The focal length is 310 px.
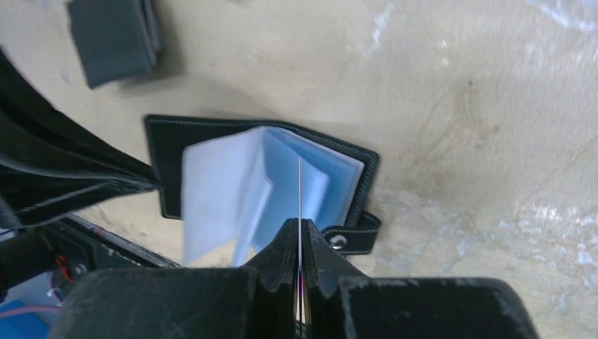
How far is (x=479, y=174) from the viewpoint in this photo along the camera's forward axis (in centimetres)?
16.8

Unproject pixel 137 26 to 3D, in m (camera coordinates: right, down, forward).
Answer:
(-0.122, -0.107, 0.220)

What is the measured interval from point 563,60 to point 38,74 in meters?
0.477

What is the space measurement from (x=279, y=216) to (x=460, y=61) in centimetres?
13.2

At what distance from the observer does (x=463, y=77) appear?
0.158 m

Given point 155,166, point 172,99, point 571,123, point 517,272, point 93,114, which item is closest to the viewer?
point 571,123

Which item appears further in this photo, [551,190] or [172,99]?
[172,99]

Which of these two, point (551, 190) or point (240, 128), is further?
point (240, 128)

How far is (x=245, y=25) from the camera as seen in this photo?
0.208m

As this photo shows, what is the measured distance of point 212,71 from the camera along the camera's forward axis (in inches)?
9.12

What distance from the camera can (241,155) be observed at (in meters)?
0.194

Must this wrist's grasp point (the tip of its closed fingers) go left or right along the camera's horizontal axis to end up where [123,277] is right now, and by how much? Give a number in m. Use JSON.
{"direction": "left", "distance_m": 0.018}

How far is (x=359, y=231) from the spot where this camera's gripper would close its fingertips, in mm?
49

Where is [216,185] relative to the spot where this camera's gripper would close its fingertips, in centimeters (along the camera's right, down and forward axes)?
(-5.2, -1.9, 4.1)

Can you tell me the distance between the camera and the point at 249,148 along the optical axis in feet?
0.646

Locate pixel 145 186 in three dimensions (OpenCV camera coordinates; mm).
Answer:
(-112, 9, 215)

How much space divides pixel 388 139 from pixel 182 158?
0.440ft

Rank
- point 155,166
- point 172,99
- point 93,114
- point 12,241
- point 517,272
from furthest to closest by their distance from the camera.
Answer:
1. point 12,241
2. point 93,114
3. point 172,99
4. point 155,166
5. point 517,272

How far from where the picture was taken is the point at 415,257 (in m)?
0.199

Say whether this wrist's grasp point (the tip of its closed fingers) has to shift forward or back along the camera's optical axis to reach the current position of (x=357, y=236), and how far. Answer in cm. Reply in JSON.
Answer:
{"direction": "forward", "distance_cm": 3.5}

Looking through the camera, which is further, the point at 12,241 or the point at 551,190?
the point at 12,241

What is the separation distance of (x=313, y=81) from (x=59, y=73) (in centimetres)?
30.4

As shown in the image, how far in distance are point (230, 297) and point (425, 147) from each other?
0.167m

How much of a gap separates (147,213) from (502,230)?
318 mm

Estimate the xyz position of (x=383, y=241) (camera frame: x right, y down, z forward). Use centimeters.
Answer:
(5.3, 4.5, 20.6)

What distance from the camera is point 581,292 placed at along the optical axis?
161mm

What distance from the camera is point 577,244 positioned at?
0.156 m
